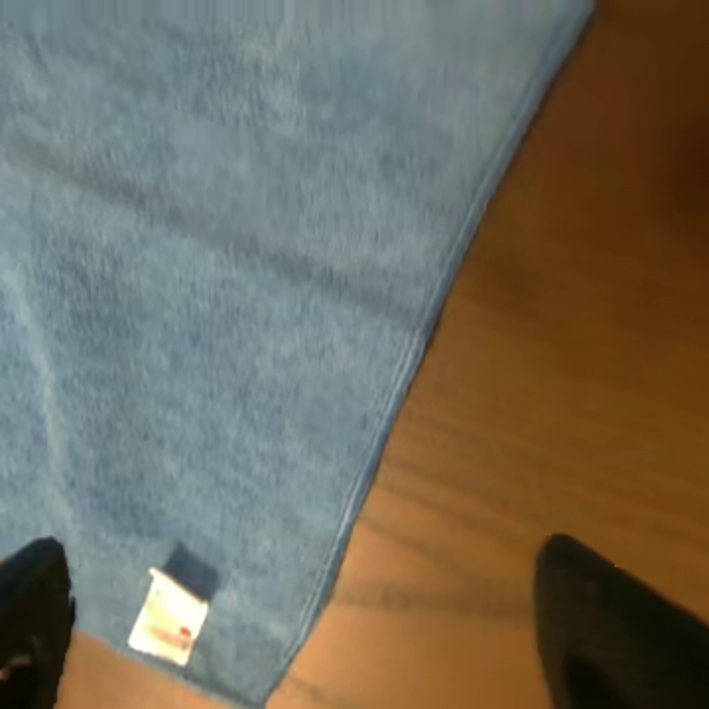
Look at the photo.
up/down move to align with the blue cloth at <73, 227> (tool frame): Up: 2 cm.
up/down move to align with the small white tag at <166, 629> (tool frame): Down: 11 cm.
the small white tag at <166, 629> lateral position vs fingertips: Left: 5 cm.
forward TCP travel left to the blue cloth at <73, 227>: 13 cm.
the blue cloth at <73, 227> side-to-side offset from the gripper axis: Left: 7 cm.
